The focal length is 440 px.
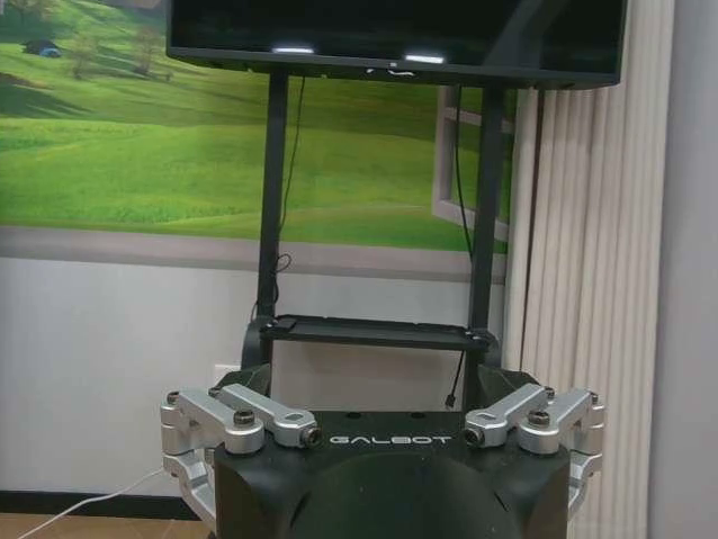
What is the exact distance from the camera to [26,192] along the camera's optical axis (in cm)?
114.6

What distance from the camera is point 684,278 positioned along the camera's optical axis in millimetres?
1049

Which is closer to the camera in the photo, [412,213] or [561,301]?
[561,301]

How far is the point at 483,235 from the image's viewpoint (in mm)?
1066

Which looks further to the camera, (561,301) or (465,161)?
(465,161)

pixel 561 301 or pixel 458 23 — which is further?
pixel 561 301

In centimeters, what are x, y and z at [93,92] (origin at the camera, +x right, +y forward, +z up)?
(-69.7, 114.5, 46.5)

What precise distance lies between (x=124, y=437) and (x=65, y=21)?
1113 mm

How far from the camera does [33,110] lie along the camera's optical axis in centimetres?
113.9

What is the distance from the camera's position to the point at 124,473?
1.190m

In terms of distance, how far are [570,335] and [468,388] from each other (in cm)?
28.0

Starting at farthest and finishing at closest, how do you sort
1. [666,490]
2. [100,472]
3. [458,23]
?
1. [100,472]
2. [666,490]
3. [458,23]

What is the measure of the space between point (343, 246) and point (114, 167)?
0.644 m

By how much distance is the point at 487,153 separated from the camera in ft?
3.485

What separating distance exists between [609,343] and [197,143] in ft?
3.824

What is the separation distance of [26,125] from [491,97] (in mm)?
1192

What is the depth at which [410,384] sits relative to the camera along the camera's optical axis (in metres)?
1.219

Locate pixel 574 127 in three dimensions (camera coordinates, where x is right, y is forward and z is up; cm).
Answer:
(52.0, 106.7, 34.3)

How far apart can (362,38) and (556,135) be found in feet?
1.692

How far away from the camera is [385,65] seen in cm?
92.8

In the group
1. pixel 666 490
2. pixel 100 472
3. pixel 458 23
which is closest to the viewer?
pixel 458 23

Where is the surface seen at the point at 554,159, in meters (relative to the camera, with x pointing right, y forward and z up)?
(0.472, 1.070, 0.267)

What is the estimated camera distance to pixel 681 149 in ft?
3.543
